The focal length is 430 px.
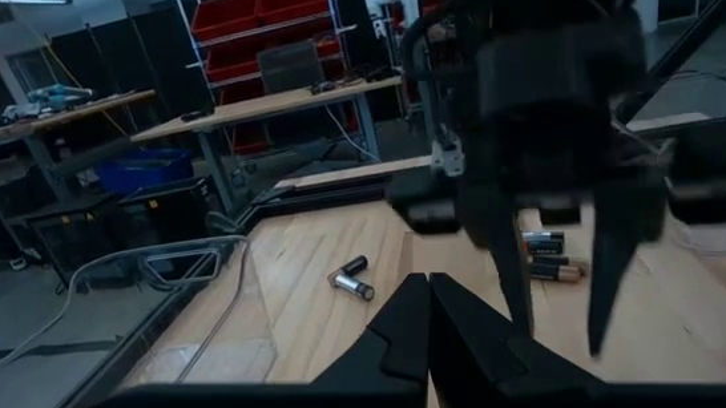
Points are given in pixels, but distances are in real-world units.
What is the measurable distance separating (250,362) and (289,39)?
339.0 cm

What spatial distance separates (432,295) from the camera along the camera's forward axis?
0.09 metres

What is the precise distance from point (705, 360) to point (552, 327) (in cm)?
9.9

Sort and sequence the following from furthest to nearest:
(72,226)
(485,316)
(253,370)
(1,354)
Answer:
1. (72,226)
2. (1,354)
3. (253,370)
4. (485,316)

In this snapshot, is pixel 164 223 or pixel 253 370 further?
pixel 164 223

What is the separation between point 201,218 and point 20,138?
66.65 inches

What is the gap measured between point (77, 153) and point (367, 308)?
3.74 metres

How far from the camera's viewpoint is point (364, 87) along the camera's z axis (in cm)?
267.4

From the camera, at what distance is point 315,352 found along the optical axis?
1.227 feet

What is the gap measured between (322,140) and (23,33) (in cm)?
309.9

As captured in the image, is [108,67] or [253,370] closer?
[253,370]

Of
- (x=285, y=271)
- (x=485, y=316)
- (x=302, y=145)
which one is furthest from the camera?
(x=302, y=145)

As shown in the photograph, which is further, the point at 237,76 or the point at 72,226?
the point at 237,76

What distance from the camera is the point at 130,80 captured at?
387.8 centimetres

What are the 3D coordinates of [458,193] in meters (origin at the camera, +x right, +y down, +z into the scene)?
(0.052, -0.006, 0.232)

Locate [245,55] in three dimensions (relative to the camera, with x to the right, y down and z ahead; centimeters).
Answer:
(-93.8, -119.0, 352.9)

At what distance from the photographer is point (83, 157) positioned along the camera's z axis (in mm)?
3231

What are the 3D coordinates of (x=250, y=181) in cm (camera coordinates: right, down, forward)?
(-92.6, -18.4, 362.8)

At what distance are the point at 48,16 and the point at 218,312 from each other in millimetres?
4969

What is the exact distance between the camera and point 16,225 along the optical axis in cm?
308.5

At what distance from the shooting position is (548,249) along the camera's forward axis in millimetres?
419

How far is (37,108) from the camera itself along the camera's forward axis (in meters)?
3.25

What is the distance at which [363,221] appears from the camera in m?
0.61
